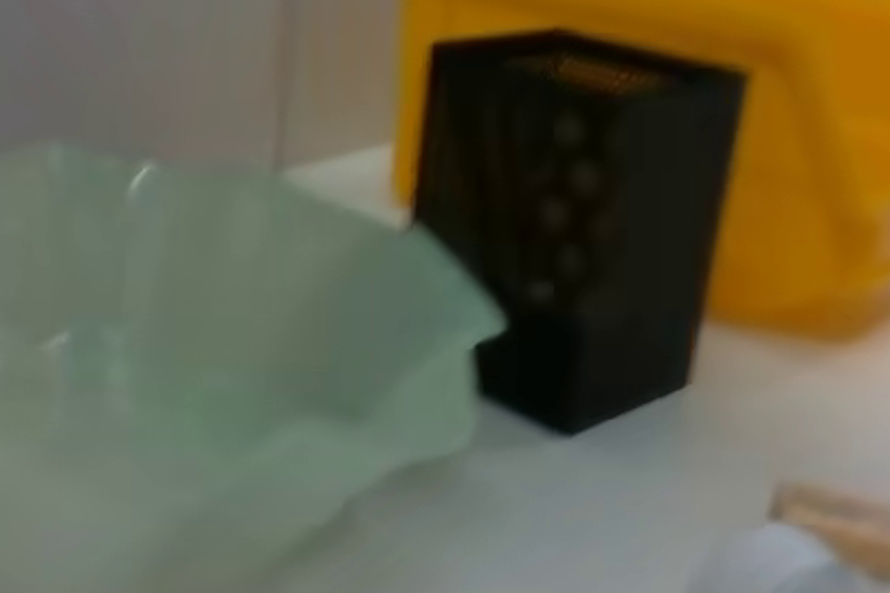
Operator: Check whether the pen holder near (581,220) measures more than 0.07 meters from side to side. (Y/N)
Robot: Y
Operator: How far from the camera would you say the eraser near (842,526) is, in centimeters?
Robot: 35 centimeters
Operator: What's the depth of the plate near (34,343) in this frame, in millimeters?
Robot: 424 millimeters
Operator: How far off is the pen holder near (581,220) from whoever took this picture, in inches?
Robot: 15 inches
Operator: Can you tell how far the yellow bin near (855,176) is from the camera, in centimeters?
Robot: 46 centimeters
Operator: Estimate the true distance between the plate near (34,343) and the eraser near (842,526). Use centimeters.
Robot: 24 centimeters
